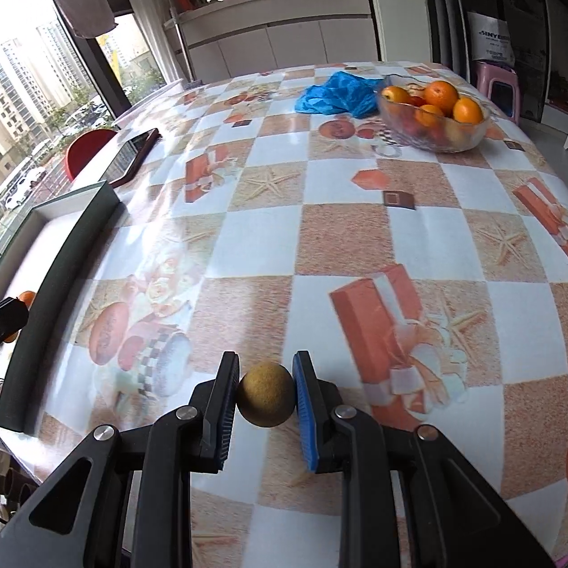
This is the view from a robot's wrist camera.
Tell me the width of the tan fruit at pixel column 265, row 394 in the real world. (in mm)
25
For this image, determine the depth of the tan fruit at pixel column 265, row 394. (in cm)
9.8
